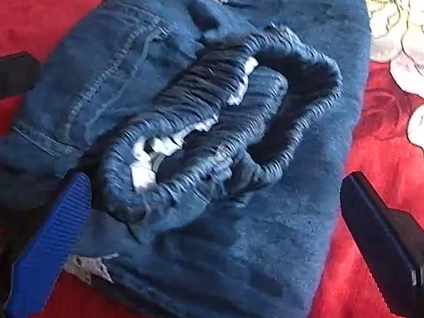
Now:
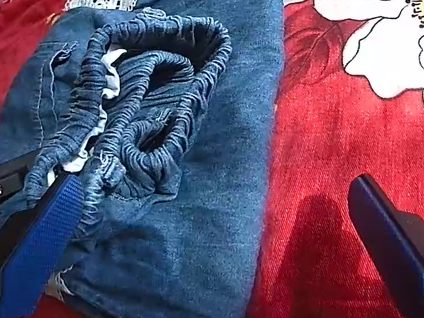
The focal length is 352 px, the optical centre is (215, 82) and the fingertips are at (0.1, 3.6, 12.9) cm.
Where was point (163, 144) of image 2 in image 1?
[275, 159]
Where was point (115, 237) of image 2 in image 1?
[172, 232]
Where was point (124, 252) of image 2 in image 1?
[182, 249]
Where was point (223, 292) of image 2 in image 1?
[295, 303]
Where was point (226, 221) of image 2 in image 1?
[306, 241]
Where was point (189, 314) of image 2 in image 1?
out of view
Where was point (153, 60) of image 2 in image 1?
[278, 83]
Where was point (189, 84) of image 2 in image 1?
[301, 110]
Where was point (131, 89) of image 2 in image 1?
[257, 104]
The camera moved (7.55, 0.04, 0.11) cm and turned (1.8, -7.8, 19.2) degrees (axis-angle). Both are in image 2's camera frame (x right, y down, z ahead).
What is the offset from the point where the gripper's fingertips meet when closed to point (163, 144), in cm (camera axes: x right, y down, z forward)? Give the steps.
Match in image 1: (275, 159)
Lens distortion: small
With the camera's turn undone = (275, 159) rotated by (-1.8, 7.8, -19.2) degrees = (351, 140)
Parallax in x = 351 - 163 = 188 px
Pixels from centre = 351 - 215 = 136 px
Depth = (focal length * move right - pixels from centre * move ahead) / parallax = (352 * 7.55 - 136 * 0.11) / 188 = (2657.6 - 14.96) / 188 = 2642.64 / 188 = 14.1 cm
Right of the camera = (x - centre x) * depth / focal length = (163 - 215) * 14.1 / 352 = -2.1 cm
Down from the camera = (y - centre y) * depth / focal length = (144 - 82) * 14.1 / 352 = 2.5 cm
Offset = (right, down, depth) - fingertips = (-2.1, 2.5, 14.1) - (0.1, 3.6, 12.9) = (-2.2, -1.1, 1.2) cm
If I closed now, would that point be between the fingertips? maybe
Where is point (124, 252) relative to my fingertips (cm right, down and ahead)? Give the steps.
Match in image 1: (182, 249)
Lens distortion: too large to triangulate
Depth: about 14.5 cm
Right of the camera: about -4.2 cm
Down from the camera: about 7.9 cm
Offset = (right, down, depth) - fingertips = (-4.2, 7.9, 14.5) - (0.1, 3.6, 12.9) = (-4.3, 4.3, 1.6) cm
If I closed now, would that point be between the fingertips? no
